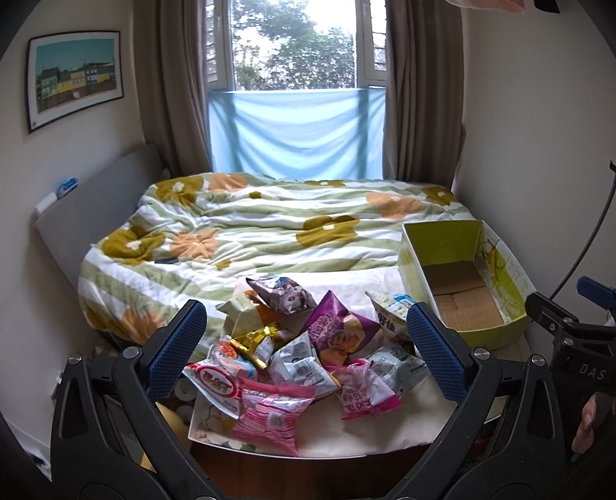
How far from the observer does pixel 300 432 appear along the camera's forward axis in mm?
285

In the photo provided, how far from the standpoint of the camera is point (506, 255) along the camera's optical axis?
0.42 meters

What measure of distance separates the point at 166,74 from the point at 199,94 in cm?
29.9

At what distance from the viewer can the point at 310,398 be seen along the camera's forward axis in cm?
29.0

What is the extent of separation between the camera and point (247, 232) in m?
1.09

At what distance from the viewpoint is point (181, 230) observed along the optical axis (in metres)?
1.06

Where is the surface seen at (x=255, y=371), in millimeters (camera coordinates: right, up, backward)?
(-90, -236, -355)

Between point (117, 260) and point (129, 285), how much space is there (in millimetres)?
145

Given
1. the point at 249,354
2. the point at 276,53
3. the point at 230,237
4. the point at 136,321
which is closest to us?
the point at 249,354

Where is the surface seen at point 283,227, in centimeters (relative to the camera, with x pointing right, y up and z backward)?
(-11.0, 3.6, -110.4)

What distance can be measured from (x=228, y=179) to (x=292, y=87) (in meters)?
0.77

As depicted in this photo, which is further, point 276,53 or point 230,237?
point 276,53

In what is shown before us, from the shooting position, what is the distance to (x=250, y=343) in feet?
1.27

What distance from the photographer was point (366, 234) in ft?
3.36

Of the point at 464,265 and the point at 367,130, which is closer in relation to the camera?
the point at 464,265

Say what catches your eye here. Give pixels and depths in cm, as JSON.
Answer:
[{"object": "table", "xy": [385, 427], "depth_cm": 27.6}, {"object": "green cardboard box", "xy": [462, 284], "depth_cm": 51.6}]

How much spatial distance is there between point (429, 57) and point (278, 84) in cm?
103.2

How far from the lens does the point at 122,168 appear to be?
3.371 feet
